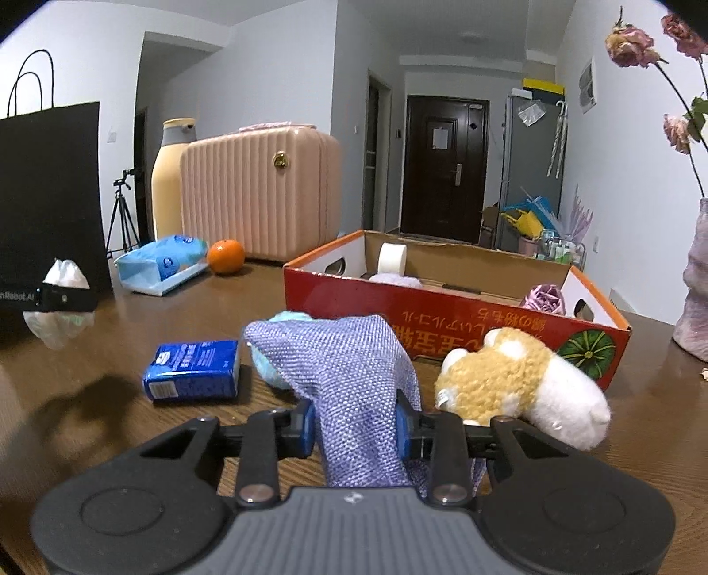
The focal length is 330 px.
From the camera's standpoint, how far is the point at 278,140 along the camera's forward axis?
1.502 feet

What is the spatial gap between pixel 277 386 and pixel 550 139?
3077mm

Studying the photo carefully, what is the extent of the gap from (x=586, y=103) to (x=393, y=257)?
86.12 inches

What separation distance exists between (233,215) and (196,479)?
1.857 ft

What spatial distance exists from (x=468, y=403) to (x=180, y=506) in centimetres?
17.4

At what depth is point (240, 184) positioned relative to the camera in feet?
1.686

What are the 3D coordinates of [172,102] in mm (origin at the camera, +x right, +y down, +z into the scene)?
(-2242, -2662, 2921)

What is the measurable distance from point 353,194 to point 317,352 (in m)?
3.375

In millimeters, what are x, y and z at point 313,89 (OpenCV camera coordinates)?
(-362, -2013, 2362)

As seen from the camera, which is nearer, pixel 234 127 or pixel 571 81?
pixel 571 81

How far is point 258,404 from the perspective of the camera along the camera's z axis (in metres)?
0.238

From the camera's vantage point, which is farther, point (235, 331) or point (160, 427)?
point (235, 331)

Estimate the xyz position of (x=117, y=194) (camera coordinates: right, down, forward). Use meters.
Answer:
(-1.842, -0.964, 1.921)

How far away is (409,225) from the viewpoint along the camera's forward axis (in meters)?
4.829

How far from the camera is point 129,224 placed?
2147mm

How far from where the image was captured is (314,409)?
0.393 feet

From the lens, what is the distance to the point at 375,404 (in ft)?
0.399

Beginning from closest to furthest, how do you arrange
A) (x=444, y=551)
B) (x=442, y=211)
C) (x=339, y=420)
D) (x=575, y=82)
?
(x=444, y=551) → (x=339, y=420) → (x=575, y=82) → (x=442, y=211)

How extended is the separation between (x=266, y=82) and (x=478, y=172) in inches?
120.25

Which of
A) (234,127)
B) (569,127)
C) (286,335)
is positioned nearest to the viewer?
(286,335)

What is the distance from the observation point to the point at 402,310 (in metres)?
0.281

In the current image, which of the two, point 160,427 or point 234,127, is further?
point 234,127

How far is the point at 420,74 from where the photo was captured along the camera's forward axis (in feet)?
12.166
